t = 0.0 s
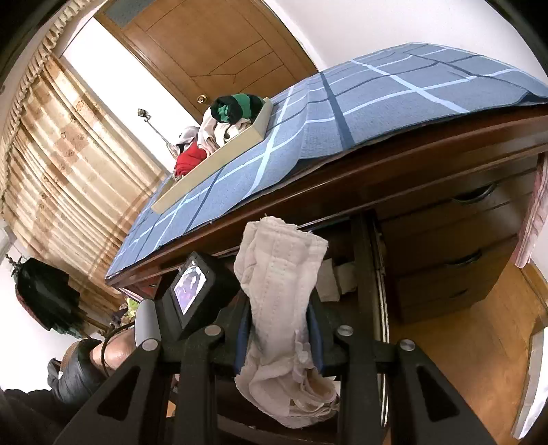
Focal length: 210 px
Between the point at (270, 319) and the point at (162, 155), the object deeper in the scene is the point at (162, 155).
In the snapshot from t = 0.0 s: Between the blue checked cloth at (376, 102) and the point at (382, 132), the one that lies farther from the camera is the blue checked cloth at (376, 102).
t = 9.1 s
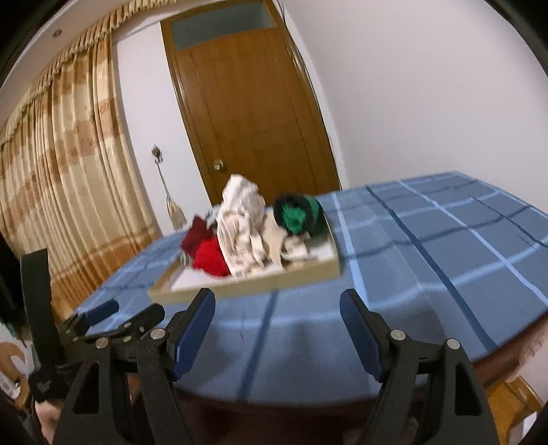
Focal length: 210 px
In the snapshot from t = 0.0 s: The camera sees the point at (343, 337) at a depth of 2.9 inches.
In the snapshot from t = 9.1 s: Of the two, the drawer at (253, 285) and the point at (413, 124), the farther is the point at (413, 124).
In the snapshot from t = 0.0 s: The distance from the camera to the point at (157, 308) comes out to 7.2 inches.
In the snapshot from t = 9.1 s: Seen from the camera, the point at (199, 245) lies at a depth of 13.9 inches.
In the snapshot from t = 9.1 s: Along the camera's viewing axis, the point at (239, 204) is 13.0 inches out.
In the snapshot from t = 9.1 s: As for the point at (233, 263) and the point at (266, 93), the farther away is the point at (266, 93).
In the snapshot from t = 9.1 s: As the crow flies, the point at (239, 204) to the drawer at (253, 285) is 5.3 inches.
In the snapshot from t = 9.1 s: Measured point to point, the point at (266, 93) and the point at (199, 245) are 50.3 inches apart.
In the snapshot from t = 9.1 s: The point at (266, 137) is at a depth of 50.6 inches.
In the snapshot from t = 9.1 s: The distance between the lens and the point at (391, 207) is 15.5 inches.
